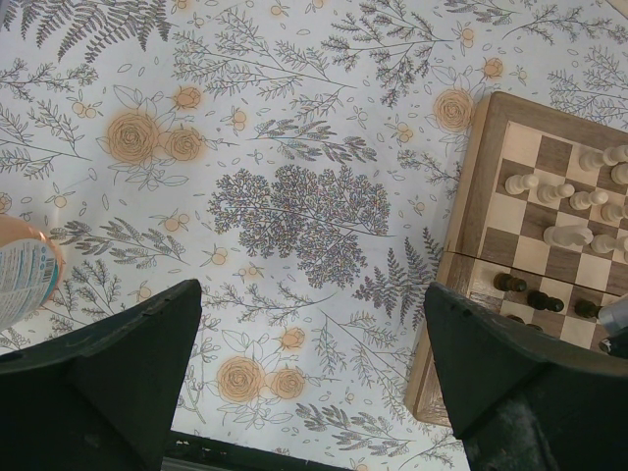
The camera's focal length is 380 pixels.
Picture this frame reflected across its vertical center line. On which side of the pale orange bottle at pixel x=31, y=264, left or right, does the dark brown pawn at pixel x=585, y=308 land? Left.
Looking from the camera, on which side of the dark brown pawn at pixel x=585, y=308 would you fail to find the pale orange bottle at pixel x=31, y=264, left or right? Right.
